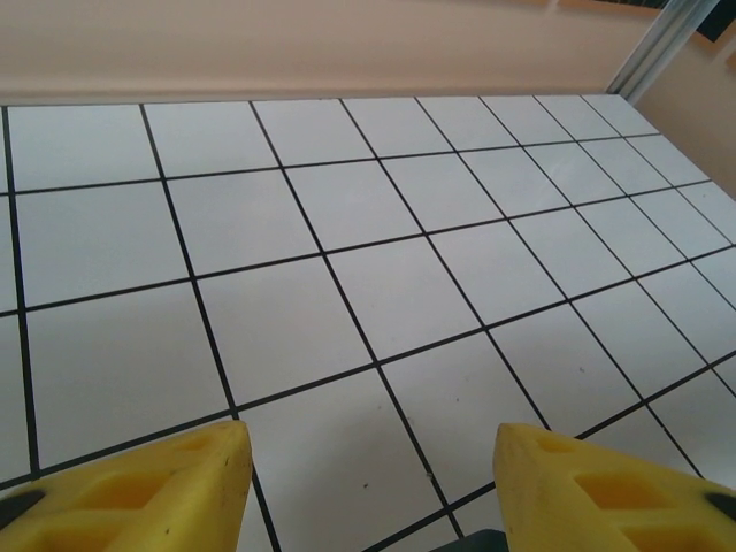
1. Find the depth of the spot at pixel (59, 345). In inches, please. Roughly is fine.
Roughly 10 in
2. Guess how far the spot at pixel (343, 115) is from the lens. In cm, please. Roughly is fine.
Roughly 48 cm
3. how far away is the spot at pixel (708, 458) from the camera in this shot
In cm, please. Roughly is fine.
Roughly 34 cm
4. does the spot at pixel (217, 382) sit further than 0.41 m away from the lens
No
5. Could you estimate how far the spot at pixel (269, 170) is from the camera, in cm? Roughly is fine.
Roughly 40 cm
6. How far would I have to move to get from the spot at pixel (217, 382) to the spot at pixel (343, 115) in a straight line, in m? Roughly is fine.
Roughly 0.32 m
